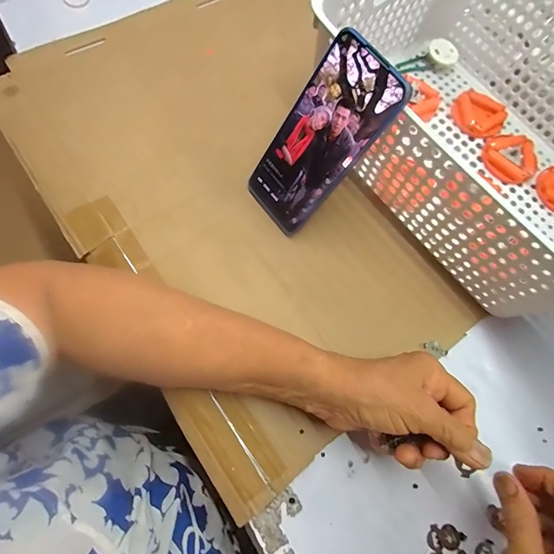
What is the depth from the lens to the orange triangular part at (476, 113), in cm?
42.7
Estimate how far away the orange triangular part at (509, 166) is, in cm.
41.3
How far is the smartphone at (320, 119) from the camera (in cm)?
31.2
